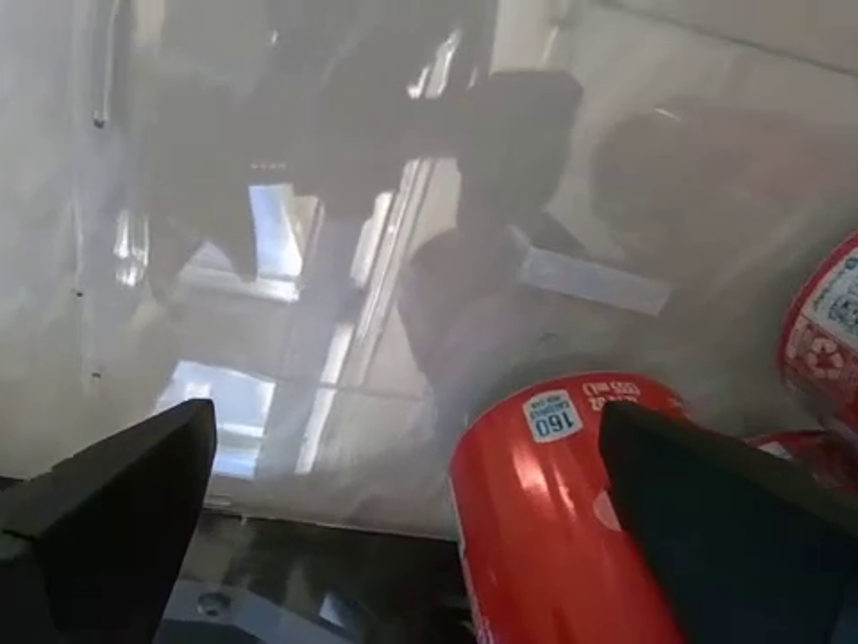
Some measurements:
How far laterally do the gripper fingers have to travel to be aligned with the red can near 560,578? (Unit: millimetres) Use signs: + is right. 26
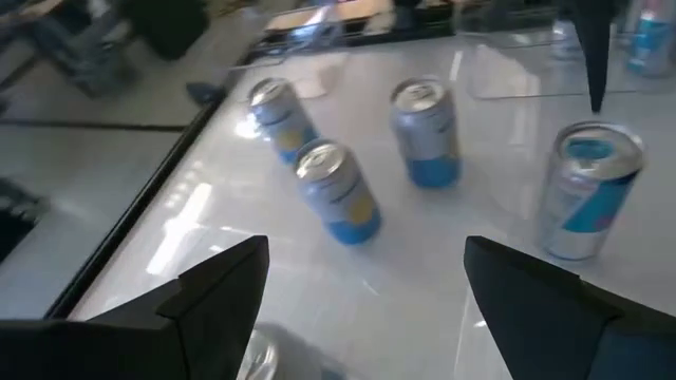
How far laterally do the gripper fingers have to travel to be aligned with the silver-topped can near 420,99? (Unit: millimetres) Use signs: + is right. 66
